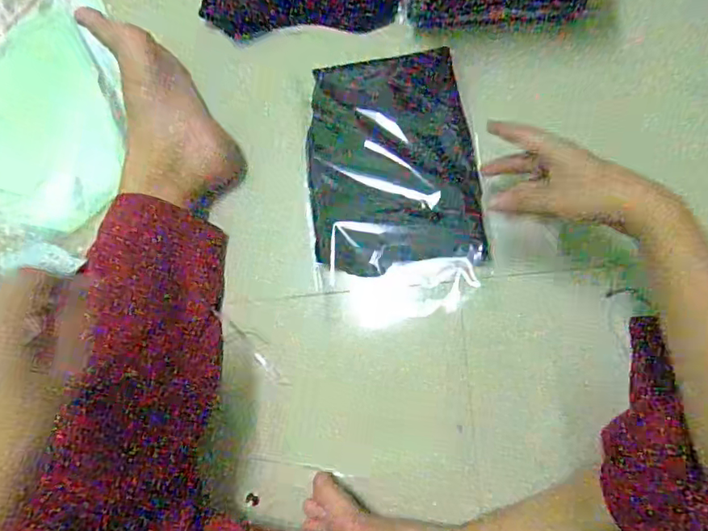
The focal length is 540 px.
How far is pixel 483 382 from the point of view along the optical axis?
1.544 feet

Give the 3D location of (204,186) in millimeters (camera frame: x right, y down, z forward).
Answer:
(-140, -74, 516)

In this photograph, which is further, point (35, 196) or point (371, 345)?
point (35, 196)

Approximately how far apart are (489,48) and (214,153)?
27.8 cm

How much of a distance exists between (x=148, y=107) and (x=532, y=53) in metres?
0.353

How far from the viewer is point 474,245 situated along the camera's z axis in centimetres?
47.9

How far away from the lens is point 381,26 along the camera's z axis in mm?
526

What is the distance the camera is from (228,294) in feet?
1.705

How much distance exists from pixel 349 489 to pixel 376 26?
0.429 metres

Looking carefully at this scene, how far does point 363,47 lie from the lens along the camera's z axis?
524mm

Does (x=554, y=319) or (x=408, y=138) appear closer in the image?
(x=554, y=319)

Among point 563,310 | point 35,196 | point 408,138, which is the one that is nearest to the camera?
point 563,310

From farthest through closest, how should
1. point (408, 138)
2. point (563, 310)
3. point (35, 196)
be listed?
point (35, 196) > point (408, 138) > point (563, 310)

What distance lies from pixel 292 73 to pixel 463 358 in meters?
0.318

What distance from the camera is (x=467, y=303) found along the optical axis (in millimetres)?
481

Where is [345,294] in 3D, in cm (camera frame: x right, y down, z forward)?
(-0.7, 2.7, 49.7)

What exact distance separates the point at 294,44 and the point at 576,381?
406mm

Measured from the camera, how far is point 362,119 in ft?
1.665

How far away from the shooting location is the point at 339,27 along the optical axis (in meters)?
0.532

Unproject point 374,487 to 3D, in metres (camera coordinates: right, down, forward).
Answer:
(0.018, 0.193, 0.465)

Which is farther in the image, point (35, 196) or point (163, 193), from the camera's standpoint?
point (35, 196)

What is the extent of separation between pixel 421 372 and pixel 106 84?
1.470 ft

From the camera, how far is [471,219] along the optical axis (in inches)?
18.90
